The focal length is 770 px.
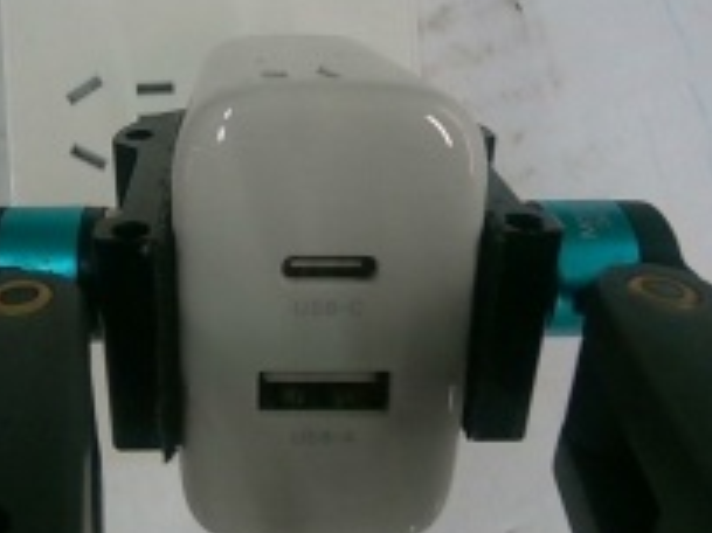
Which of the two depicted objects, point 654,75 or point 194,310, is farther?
point 654,75

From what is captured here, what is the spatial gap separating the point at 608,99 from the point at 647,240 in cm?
12.0

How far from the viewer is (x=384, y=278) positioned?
0.292ft

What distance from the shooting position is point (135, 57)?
0.149 meters

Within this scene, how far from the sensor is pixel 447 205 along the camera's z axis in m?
0.087

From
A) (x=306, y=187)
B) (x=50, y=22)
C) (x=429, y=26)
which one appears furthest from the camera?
(x=429, y=26)

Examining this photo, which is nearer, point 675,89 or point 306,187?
point 306,187

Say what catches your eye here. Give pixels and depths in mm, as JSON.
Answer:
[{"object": "white charger", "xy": [320, 306], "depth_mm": 89}]

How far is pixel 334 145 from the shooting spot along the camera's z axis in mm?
83

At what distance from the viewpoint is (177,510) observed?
186 millimetres

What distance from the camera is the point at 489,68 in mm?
197

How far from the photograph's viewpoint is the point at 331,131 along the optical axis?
0.083m

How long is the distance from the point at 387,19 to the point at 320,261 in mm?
90

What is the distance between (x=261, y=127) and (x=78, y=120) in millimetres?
82

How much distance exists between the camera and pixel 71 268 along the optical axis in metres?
0.085

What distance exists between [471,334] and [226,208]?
33 mm

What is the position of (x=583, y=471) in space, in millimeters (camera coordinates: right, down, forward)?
(22, 20, 82)

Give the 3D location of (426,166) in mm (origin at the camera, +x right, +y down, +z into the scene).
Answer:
(7, -11, 85)
